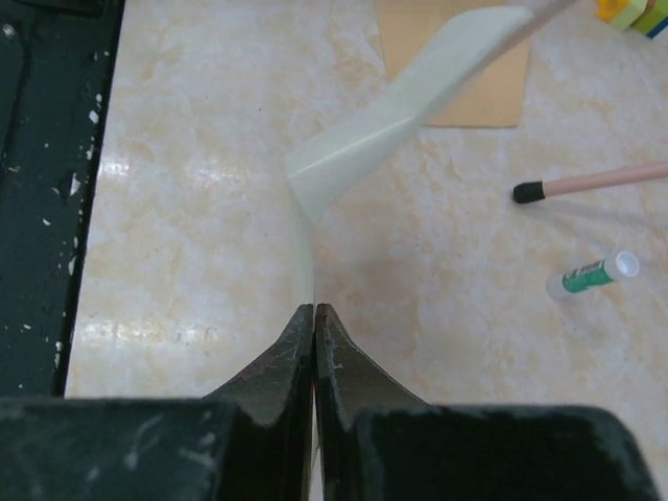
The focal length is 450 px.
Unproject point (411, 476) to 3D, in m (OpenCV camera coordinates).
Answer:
(0.005, 0.015, 0.030)

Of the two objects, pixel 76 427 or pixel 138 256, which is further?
pixel 138 256

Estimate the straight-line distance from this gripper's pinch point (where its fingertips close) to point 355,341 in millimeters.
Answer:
215

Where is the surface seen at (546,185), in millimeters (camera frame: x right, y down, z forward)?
(191, -59, 407)

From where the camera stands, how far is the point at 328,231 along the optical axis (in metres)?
0.380

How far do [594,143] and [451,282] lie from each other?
0.236 meters

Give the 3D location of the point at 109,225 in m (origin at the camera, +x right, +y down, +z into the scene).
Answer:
(-0.173, -0.019, 0.343)

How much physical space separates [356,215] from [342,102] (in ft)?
0.370

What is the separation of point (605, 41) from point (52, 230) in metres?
0.605

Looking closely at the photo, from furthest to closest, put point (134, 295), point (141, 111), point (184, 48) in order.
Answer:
point (184, 48) > point (141, 111) > point (134, 295)

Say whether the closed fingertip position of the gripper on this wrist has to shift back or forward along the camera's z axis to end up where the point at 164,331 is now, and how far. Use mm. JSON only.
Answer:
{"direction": "forward", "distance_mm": 180}

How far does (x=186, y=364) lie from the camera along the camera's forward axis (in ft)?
1.066

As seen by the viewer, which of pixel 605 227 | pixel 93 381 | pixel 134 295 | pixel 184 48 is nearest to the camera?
pixel 93 381

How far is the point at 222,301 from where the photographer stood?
0.344m

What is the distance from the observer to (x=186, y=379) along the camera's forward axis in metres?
0.322

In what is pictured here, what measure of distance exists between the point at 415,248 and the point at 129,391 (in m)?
0.249

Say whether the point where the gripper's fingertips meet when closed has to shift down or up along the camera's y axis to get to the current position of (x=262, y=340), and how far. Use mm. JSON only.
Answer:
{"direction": "down", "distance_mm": 47}

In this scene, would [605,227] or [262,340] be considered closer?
[262,340]

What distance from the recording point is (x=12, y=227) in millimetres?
325

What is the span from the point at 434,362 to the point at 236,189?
0.215 meters

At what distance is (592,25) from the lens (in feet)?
1.734

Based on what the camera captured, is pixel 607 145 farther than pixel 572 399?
Yes

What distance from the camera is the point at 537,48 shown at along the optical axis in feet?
1.630

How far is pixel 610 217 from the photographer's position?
1.470 feet

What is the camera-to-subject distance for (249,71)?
0.411 metres

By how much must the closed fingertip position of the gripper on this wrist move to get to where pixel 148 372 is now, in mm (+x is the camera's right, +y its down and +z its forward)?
(-126, 65, 169)

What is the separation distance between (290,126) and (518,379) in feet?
0.956
